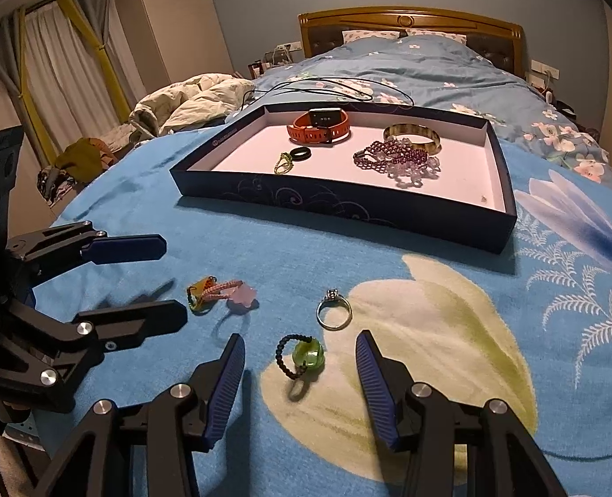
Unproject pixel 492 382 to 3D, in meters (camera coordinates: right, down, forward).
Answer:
(0.089, 0.060, 0.095)

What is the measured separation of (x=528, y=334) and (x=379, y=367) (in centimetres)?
9.6

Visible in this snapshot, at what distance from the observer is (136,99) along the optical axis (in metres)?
1.998

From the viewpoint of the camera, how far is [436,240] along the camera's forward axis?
0.537 ft

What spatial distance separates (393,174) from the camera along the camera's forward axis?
22.4 cm

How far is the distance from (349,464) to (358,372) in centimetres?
4.3

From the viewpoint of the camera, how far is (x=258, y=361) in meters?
0.127

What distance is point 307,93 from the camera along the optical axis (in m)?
0.613

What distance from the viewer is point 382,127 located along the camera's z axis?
297 millimetres

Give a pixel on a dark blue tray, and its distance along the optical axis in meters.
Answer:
(341,201), 0.183 meters

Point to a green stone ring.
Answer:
(304,356)

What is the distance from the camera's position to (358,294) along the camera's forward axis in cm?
14.7

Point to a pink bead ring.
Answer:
(237,294)

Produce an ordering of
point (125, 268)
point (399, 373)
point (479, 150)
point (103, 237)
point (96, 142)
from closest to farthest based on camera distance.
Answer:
point (399, 373)
point (103, 237)
point (125, 268)
point (479, 150)
point (96, 142)

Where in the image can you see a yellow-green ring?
[199,296]

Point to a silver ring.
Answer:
(333, 310)

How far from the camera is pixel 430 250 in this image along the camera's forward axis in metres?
0.159

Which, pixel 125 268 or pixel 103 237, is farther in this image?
pixel 125 268

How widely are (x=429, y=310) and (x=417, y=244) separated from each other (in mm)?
50

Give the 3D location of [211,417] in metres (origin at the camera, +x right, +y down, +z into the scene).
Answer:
(-0.028, 0.049, 0.066)

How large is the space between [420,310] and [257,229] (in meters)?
0.127

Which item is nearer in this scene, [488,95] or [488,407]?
[488,407]
